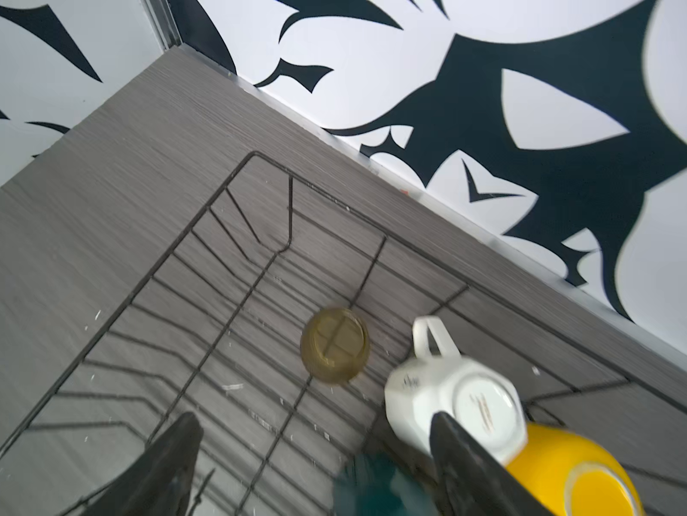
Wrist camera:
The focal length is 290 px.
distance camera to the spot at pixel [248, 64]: 0.477 m
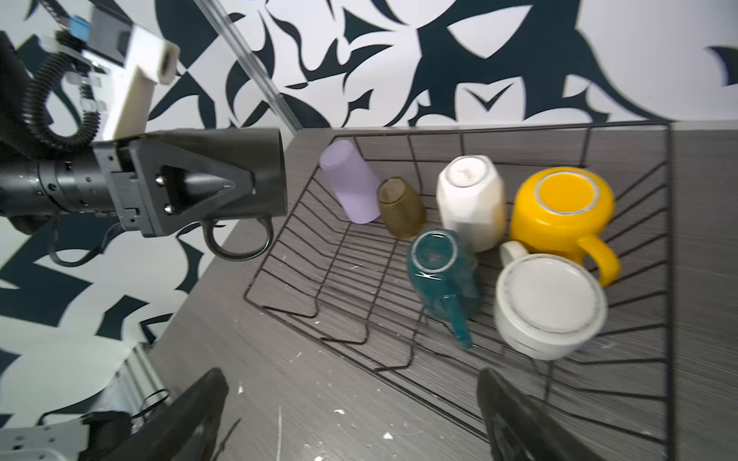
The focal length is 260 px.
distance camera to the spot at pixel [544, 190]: 0.269 m
